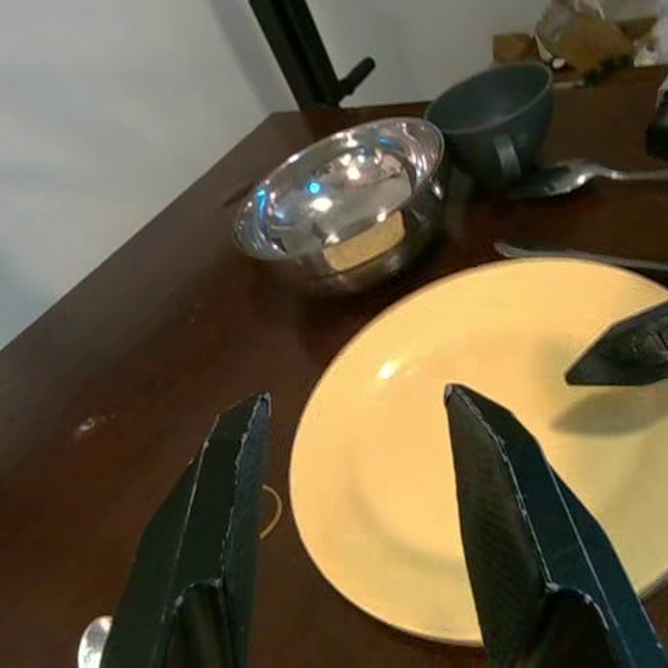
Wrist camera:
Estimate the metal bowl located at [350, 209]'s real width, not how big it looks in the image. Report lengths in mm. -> Approximately 138 millimeters.
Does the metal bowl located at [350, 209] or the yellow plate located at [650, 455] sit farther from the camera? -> The metal bowl is further away.
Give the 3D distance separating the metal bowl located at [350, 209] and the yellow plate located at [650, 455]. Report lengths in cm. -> They're about 27.5 centimeters apart.
